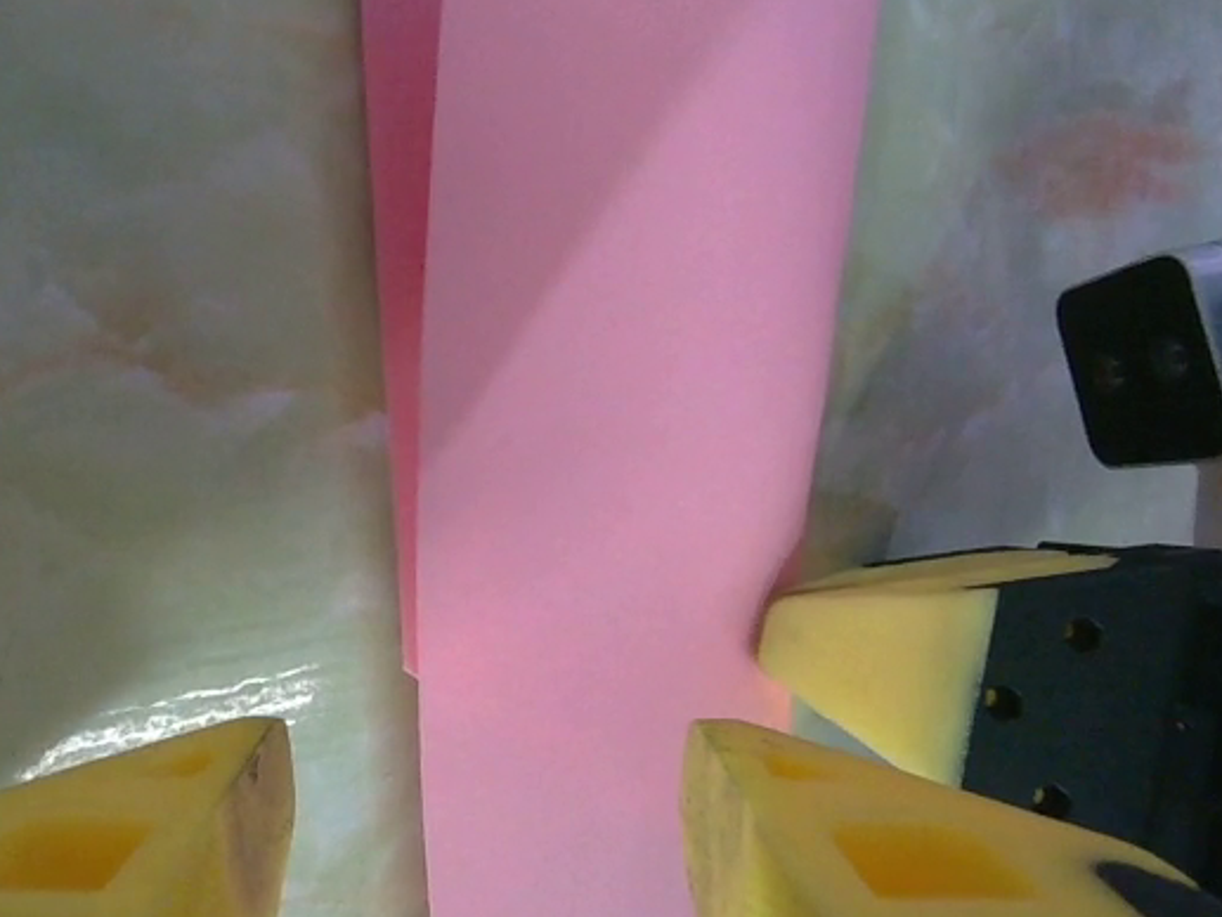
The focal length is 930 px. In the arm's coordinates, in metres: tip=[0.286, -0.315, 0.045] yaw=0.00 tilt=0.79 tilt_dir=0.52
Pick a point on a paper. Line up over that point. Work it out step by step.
Paper: pixel (629, 438)
Going straight down, the gripper lands at: (327, 620)
Offset right in the image ≈ 0.055 m
Offset up in the image ≈ 0.018 m
Image right, in the arm's axes = (cos(yaw), sin(yaw)) = (cos(0.00), sin(0.00)) = (1.000, 0.000)
Image up, in the arm's axes = (-sin(yaw), cos(yaw)) = (0.000, 1.000)
Move = offset right * image right + offset up * image up = 0.055 * (1.000, 0.000) + 0.018 * (0.000, 1.000) = (0.055, 0.018) m
Target = tip + move = (0.286, -0.315) + (0.055, 0.018) = (0.341, -0.297) m
Length of the move = sqrt(0.055^2 + 0.018^2) = 0.058 m
Lined up before moving (within 0.02 m)? 0.058 >= 0.02, so no
